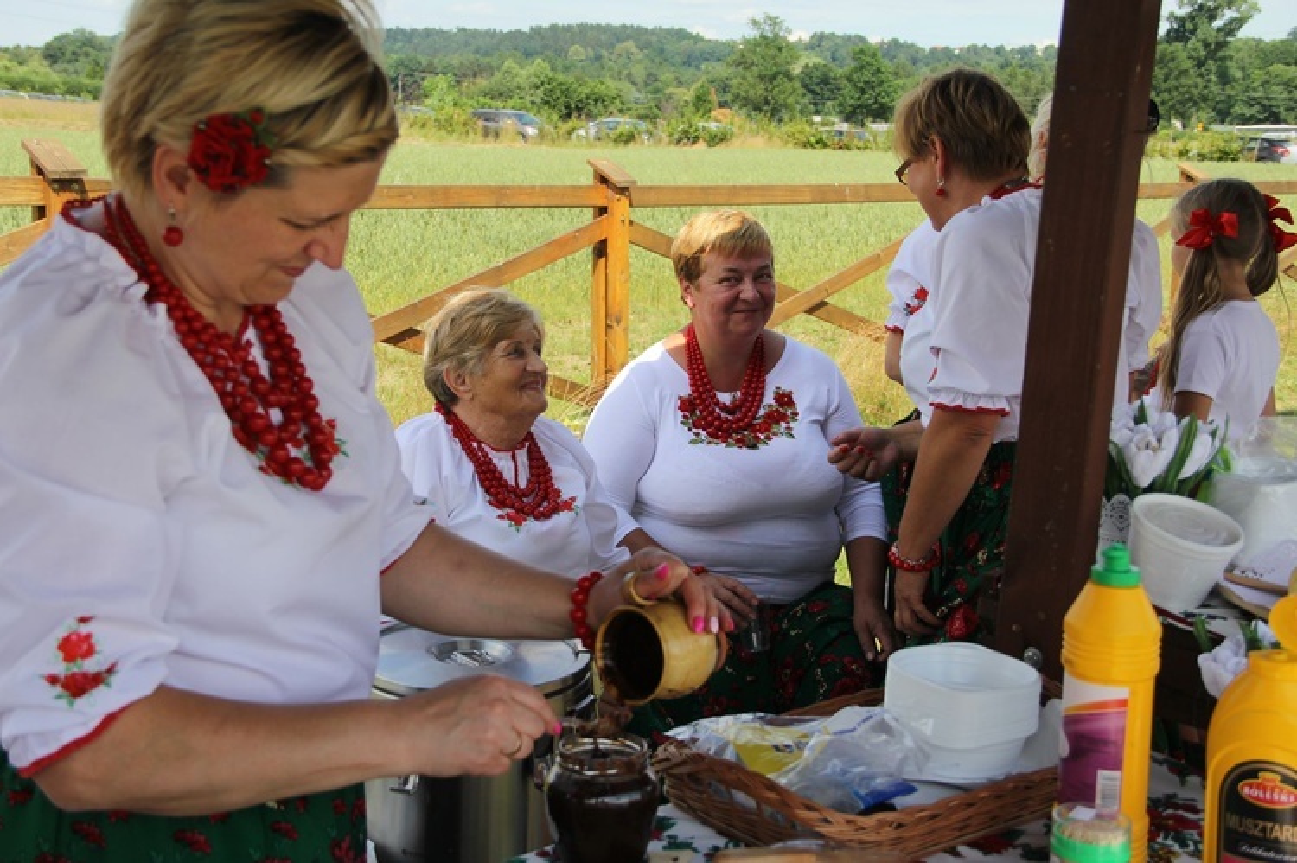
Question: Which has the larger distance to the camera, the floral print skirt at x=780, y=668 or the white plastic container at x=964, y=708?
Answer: the floral print skirt

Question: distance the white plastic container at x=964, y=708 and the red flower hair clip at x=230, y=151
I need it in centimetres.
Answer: ~95.3 centimetres

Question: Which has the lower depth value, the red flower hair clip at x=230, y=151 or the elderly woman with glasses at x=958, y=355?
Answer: the red flower hair clip

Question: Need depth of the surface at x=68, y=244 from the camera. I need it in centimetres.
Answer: ~203.6 centimetres

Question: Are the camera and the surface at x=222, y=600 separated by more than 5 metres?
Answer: no

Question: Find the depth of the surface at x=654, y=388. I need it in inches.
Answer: ~142.8 inches

